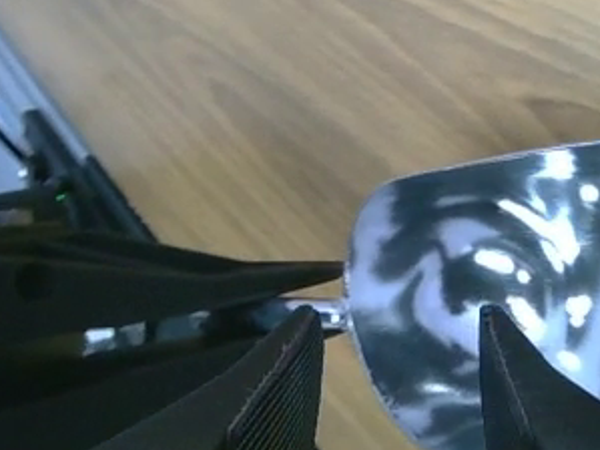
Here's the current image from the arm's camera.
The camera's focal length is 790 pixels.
<question>Distance of pixel (x=165, y=111) from the lens? Answer in a sentence.</question>
<answer>From the look of it, pixel (x=165, y=111) is 0.38 metres from the camera.</answer>
<question>please estimate depth for pixel (x=125, y=131)
Answer in a sentence.</question>
<answer>Relative to the camera, pixel (x=125, y=131) sits at a depth of 0.44 metres.</answer>
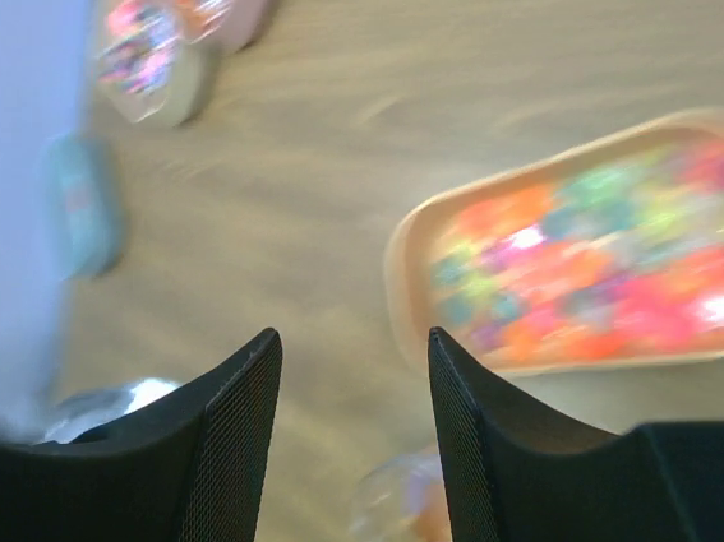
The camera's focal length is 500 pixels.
<question>Distance of pixel (x=349, y=495) from the lens? Answer in a sentence.</question>
<answer>From the look of it, pixel (x=349, y=495) is 0.38 metres from the camera.</answer>
<question>please estimate depth for pixel (x=399, y=436)
Answer in a sentence.</question>
<answer>Relative to the camera, pixel (x=399, y=436) sits at a depth of 0.35 metres.</answer>
